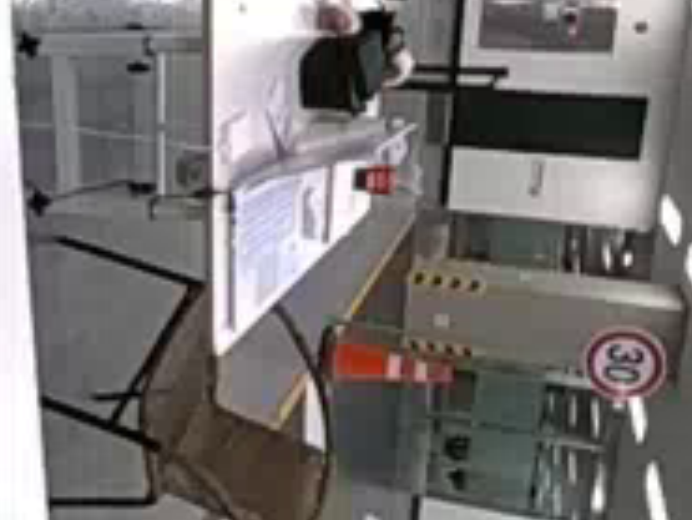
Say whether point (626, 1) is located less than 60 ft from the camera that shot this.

Yes.

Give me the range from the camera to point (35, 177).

~6.2 ft.

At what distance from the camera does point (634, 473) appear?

~29.5 ft.

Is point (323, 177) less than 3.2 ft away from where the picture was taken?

No.

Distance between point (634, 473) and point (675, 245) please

~8.1 ft.

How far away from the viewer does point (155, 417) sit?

~5.7 ft.

